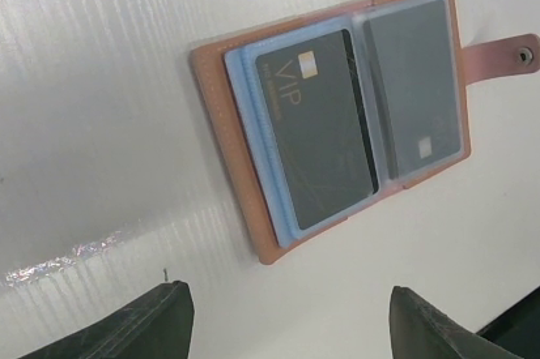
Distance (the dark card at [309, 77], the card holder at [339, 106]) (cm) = 2
